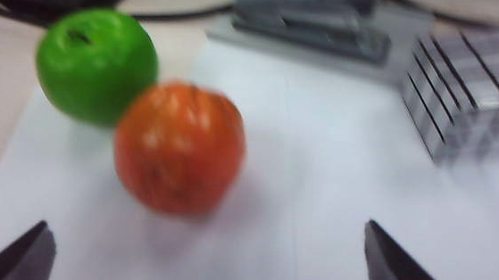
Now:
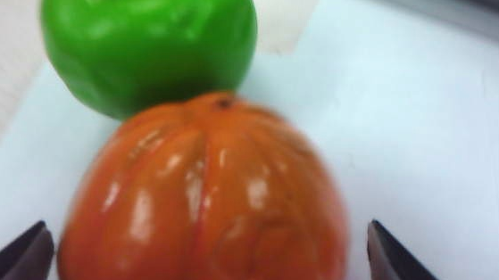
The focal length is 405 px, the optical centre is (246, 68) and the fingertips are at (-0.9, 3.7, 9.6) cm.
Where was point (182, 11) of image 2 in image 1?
[113, 51]
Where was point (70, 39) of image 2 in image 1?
[55, 72]
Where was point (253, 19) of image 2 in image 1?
[153, 55]
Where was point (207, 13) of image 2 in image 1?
[127, 52]
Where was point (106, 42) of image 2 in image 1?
[75, 70]
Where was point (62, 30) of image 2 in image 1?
[50, 68]
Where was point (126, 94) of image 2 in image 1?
[88, 99]
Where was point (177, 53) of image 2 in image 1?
[112, 73]
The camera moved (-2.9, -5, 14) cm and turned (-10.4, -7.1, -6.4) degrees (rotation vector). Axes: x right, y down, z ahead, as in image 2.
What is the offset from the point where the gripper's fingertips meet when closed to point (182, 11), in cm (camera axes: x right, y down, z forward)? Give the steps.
Same point in image 1: (113, 51)
Lens distortion: small
Without the rotation = (113, 51) rotated by (10.4, 7.1, 6.4) degrees = (171, -34)
Shift in y = -34 - 11 = -45 px
Pixels from centre = -34 - 68 = -102 px
Depth = (focal length * move down - pixels from centre * move ahead) / shift = (405 * (-5) - (-102) * 14) / (-45) = (-2025 - (-1428)) / (-45) = -597 / (-45) = 13.3 cm
Right of the camera = (x - centre x) * depth / focal length = (182 - 246) * 13.3 / 405 = -2.1 cm
Down from the camera = (y - centre y) * depth / focal length = (11 - 68) * 13.3 / 405 = -1.9 cm
Offset = (right, down, depth) - fingertips = (-2.1, -1.9, 13.3) - (-0.9, 3.7, 9.6) = (-1.2, -5.6, 3.7) cm
Between the fingers? no
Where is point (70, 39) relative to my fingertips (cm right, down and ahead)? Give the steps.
Same point in image 1: (55, 72)
Lens distortion: small
Without the rotation = (55, 72) rotated by (10.4, 7.1, 6.4) degrees = (115, -19)
Shift in y = -19 - 39 = -58 px
Pixels from centre = -19 - 68 = -87 px
Depth = (focal length * move down - pixels from centre * move ahead) / shift = (405 * (-5) - (-87) * 14) / (-58) = (-2025 - (-1218)) / (-58) = -807 / (-58) = 13.9 cm
Right of the camera = (x - centre x) * depth / focal length = (70 - 246) * 13.9 / 405 = -6.0 cm
Down from the camera = (y - centre y) * depth / focal length = (39 - 68) * 13.9 / 405 = -1.0 cm
Offset = (right, down, depth) - fingertips = (-6.0, -1.0, 13.9) - (-0.9, 3.7, 9.6) = (-5.1, -4.7, 4.3) cm
Between the fingers? no
